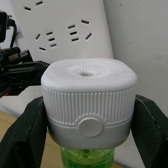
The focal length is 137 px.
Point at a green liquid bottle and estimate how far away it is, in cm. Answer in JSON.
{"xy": [85, 159], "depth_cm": 8.8}
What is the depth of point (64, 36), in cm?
14.0
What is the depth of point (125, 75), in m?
0.074
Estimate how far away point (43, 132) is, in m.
0.080
